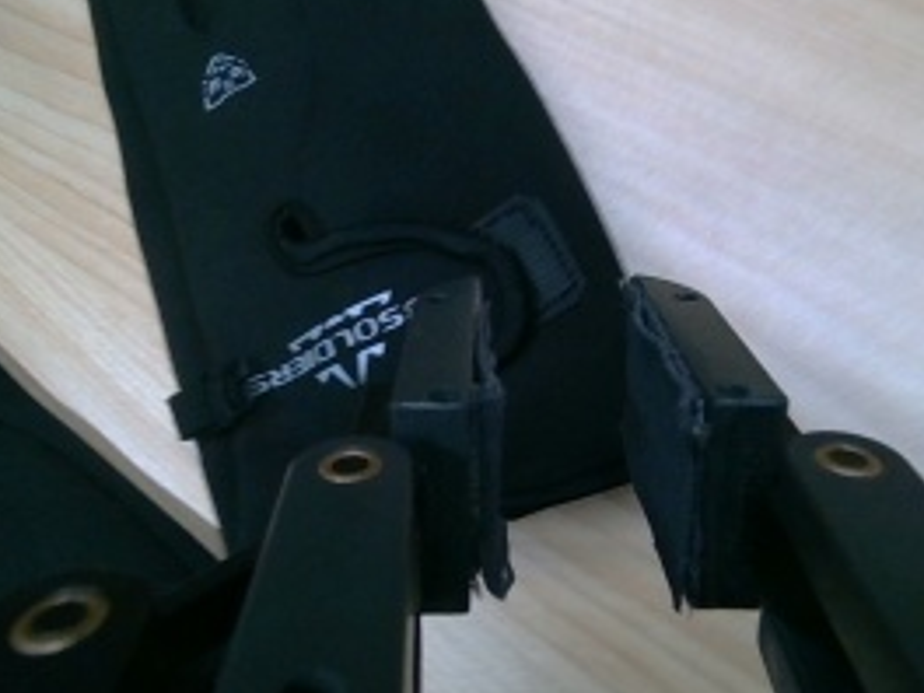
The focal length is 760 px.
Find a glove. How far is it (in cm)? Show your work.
Location: (348, 162)
Endpoints: (139, 231), (557, 142)
Size in the image = √((557 - 139)² + (231 - 142)²) = 427 px
Physical size ≈ 10.1 cm
Depth = focal length × physical size / size in the image = 760 × 10.1 / 427 = 18.0 cm
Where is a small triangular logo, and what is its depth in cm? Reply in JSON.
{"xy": [229, 71], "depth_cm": 18.2}
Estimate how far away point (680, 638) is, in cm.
14.2
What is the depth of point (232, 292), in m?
0.167
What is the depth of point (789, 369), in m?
0.155
